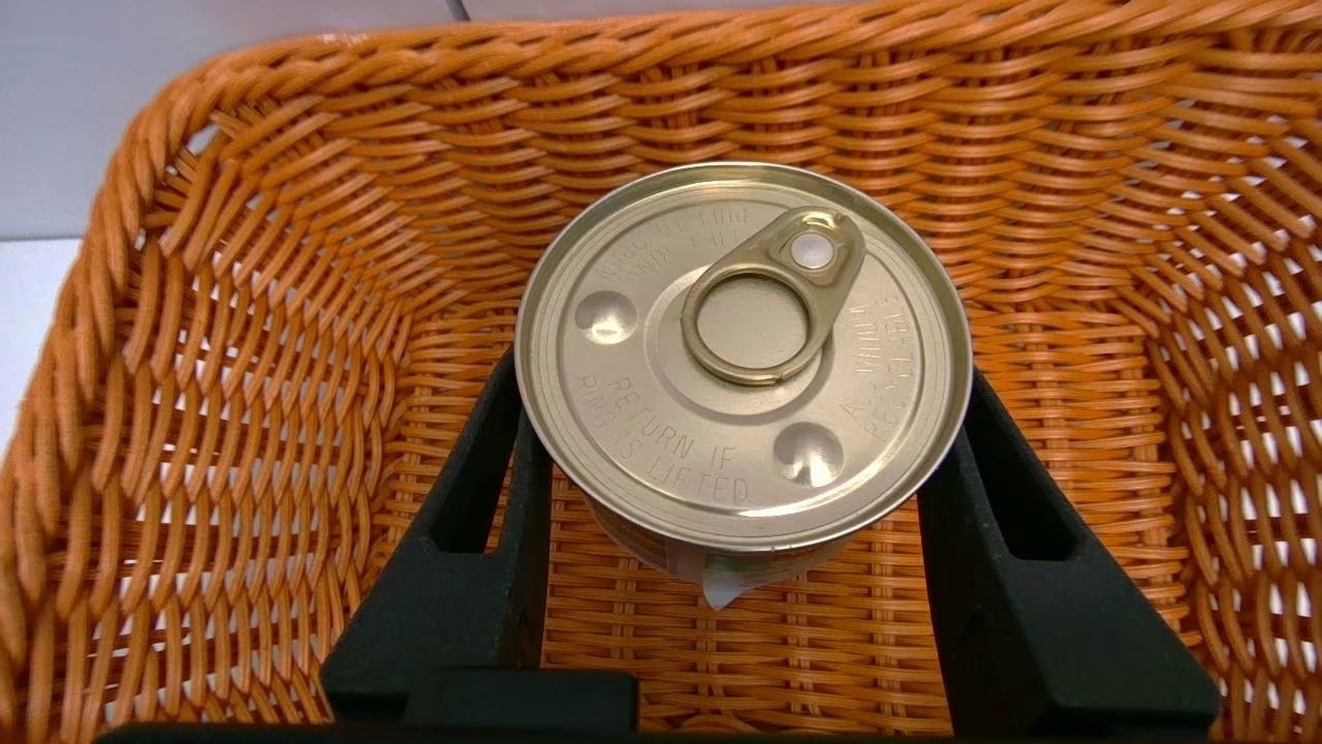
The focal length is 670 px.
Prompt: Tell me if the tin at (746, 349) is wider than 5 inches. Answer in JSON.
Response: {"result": false}

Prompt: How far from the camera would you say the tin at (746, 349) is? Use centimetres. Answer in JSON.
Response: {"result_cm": 9.5}

